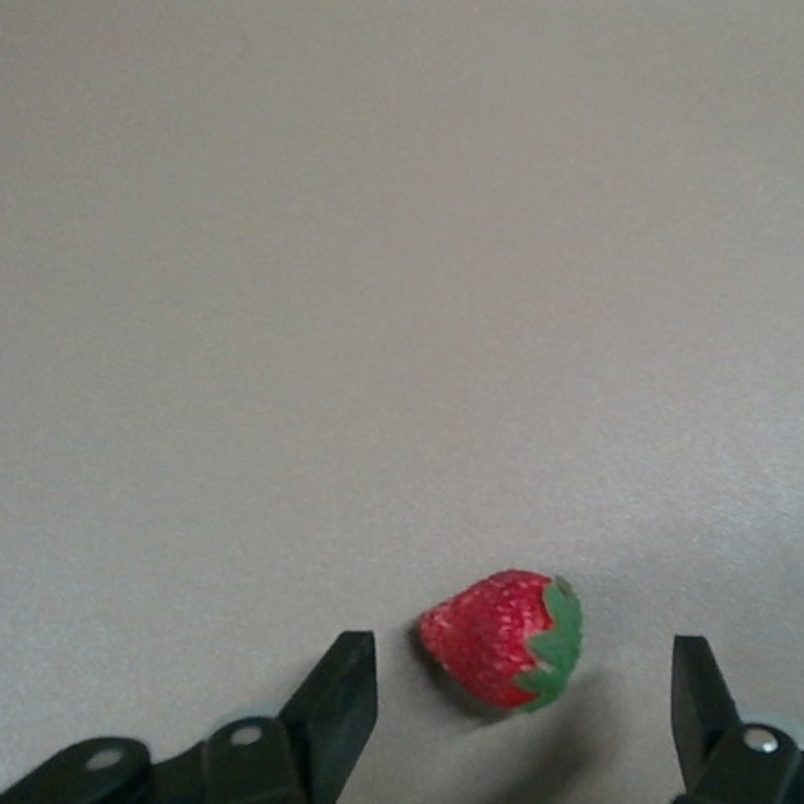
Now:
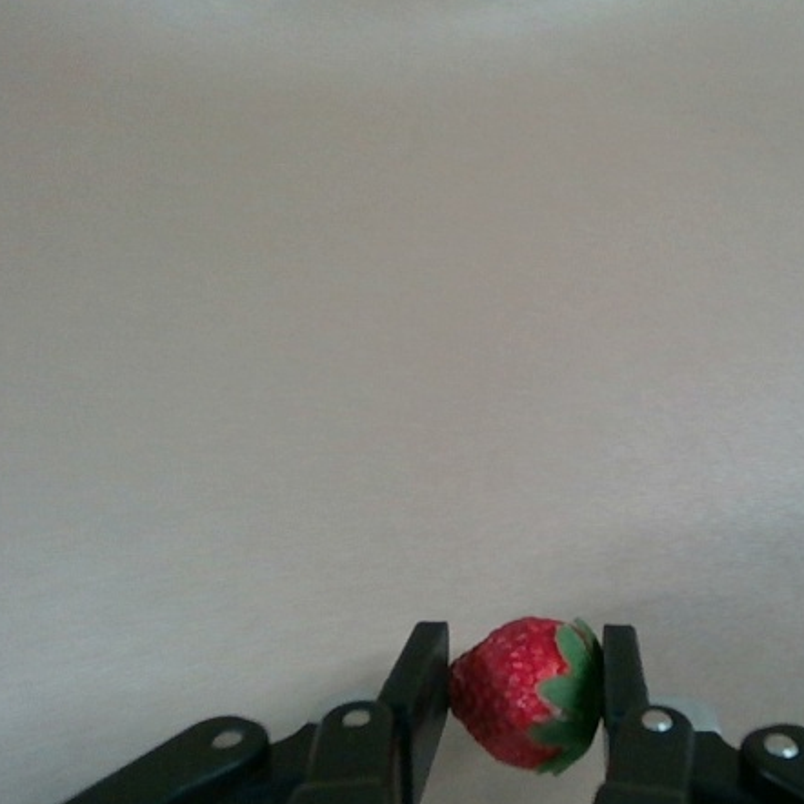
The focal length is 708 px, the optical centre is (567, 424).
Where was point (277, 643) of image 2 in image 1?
[18, 614]
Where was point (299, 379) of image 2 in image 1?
[73, 297]
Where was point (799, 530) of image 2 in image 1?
[679, 469]
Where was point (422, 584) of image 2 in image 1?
[222, 537]
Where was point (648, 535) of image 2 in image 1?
[504, 476]
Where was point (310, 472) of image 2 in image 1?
[80, 405]
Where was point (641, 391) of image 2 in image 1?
[496, 318]
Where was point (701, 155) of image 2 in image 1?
[566, 78]
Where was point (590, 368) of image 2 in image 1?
[437, 292]
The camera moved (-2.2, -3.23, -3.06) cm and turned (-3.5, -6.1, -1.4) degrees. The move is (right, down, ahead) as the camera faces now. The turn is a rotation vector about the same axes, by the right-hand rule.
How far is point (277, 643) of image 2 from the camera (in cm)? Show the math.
Same point in image 1: (18, 614)
Lens distortion: small
Without the rotation = (18, 614) rotated by (3.5, 6.1, 1.4) degrees = (132, 545)
Parallax in x = 132 - 277 = -145 px
Pixels from centre = 132 - 567 = -435 px
Depth = (focal length * move right - pixels from centre * move ahead) / parallax = (708 * (-2.2) - (-435) * (-3.06)) / (-145) = (-1557.6 - 1331.1) / (-145) = -2888.7 / (-145) = 19.9 cm
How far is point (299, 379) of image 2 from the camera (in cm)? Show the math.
Same point in image 1: (73, 297)
Lens distortion: small
Without the rotation = (73, 297) rotated by (3.5, 6.1, 1.4) degrees = (176, 251)
Parallax in y = 251 - 379 = -128 px
Pixels from centre = 251 - 424 = -173 px
Depth = (focal length * move down - pixels from centre * move ahead) / parallax = (708 * (-3.23) - (-173) * (-3.06)) / (-128) = (-2286.84 - 529.38) / (-128) = -2816.22 / (-128) = 22.0 cm
